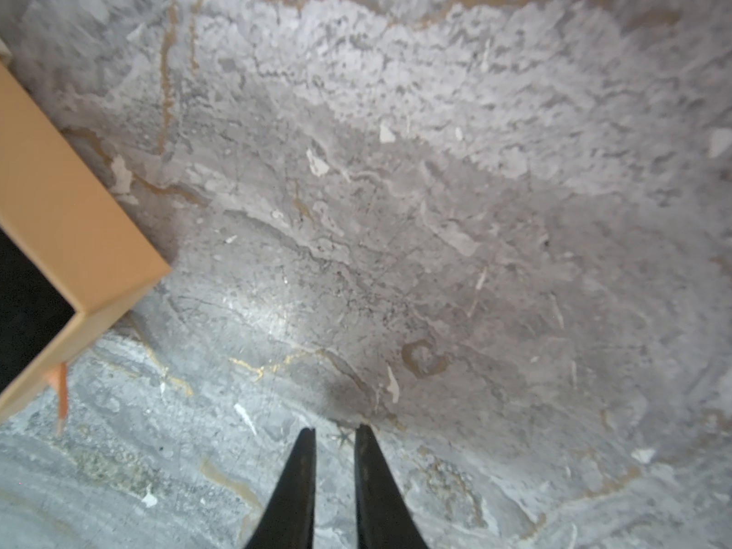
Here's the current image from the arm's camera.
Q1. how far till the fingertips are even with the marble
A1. Roughly 2.0 centimeters.

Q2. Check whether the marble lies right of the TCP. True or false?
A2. true

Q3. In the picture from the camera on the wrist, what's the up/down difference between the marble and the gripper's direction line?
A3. 6.7 centimeters up.

